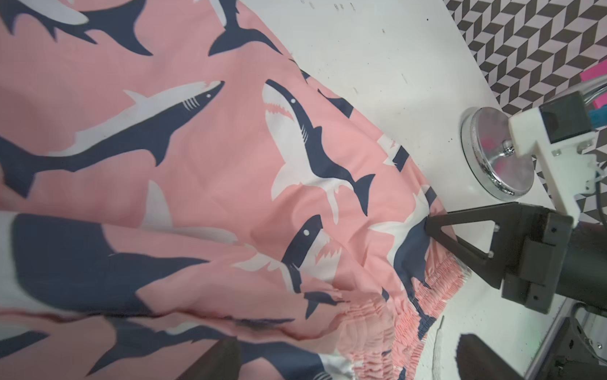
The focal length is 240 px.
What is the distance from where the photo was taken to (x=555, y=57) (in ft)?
1.301

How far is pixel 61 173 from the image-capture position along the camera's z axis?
0.159 metres

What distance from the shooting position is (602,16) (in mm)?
340

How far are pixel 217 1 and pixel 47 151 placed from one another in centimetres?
16.3

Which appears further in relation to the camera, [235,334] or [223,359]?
[235,334]

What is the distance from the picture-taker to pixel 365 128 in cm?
24.9

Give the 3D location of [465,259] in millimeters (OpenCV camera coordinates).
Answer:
(144, 58, 201)

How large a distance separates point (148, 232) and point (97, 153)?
0.212ft

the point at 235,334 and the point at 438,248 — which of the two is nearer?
the point at 235,334

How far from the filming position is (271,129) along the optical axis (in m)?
0.205

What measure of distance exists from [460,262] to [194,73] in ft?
0.930

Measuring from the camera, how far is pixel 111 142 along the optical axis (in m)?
0.171

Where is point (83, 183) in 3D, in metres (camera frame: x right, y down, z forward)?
(-0.131, -0.003, 0.161)

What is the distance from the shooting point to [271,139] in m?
0.203

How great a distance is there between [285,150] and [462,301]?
245 millimetres

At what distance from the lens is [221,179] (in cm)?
18.5

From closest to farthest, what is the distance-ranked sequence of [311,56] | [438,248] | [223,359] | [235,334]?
1. [223,359]
2. [235,334]
3. [438,248]
4. [311,56]

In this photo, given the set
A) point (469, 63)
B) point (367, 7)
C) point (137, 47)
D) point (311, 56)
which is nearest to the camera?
point (137, 47)

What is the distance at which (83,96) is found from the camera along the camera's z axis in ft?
0.566

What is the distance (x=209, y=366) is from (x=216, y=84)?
0.185 m

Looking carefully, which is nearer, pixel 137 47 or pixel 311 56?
pixel 137 47

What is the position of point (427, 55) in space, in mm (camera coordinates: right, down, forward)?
(197, -198, 371)

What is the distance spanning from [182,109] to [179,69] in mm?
31
